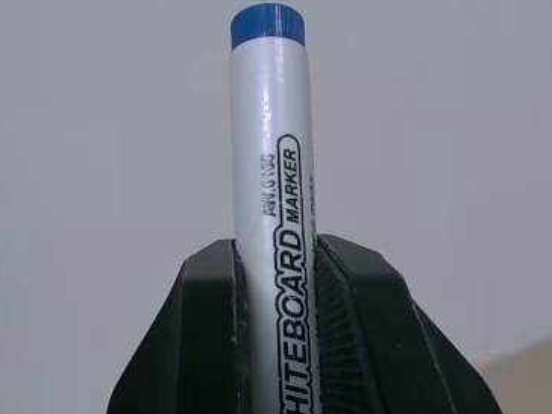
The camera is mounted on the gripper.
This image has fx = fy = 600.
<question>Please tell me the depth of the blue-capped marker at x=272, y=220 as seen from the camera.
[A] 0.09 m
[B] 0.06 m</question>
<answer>A</answer>
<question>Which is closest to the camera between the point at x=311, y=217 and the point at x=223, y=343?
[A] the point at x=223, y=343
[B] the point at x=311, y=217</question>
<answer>A</answer>
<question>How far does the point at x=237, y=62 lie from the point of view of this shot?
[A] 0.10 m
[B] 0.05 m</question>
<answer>A</answer>
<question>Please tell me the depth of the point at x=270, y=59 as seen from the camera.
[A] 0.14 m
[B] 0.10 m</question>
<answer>B</answer>
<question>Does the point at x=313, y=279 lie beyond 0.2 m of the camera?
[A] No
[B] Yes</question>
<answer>A</answer>
